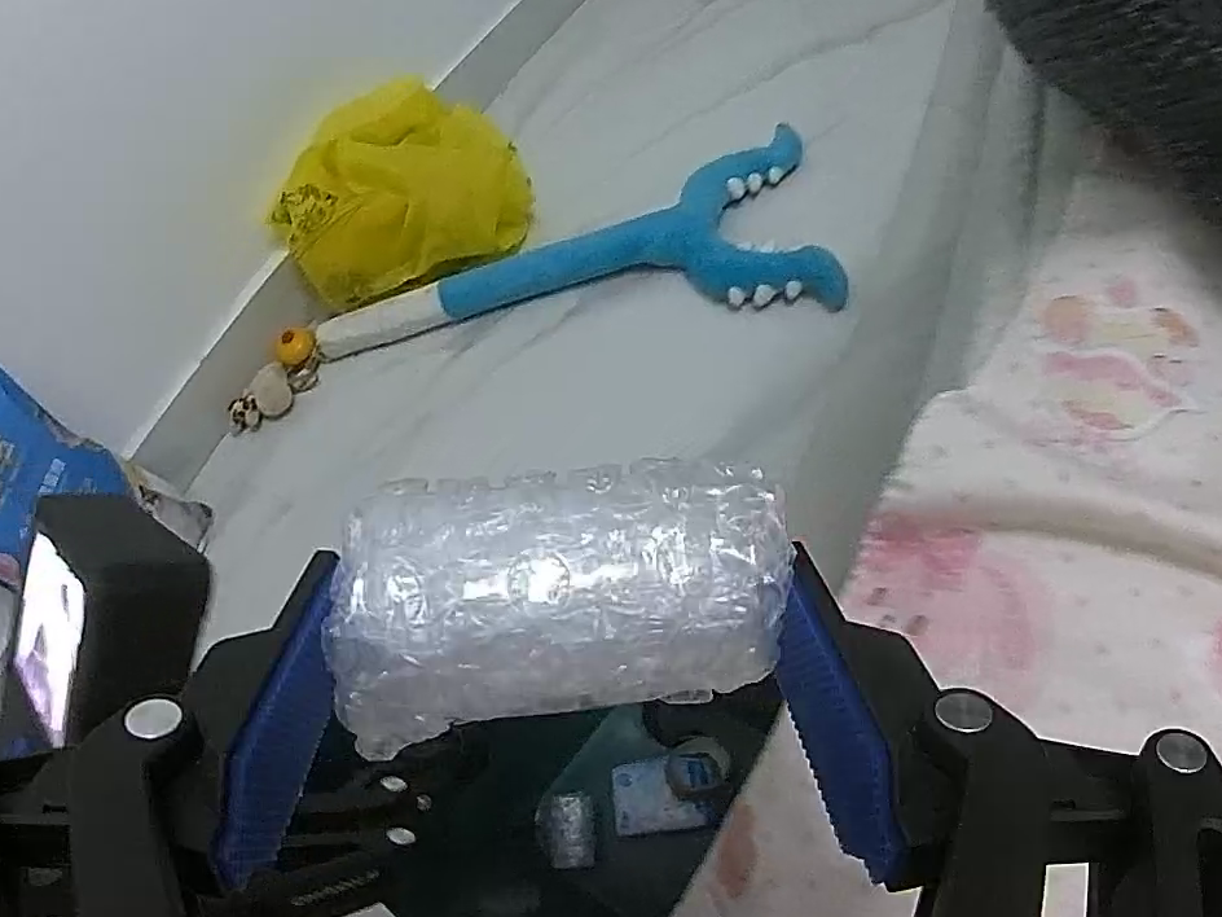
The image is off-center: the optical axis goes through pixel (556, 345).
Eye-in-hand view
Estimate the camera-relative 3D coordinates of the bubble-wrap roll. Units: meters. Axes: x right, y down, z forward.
[0.003, 0.031, 0.100]
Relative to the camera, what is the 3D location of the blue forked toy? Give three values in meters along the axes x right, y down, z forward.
[0.130, -0.122, 0.859]
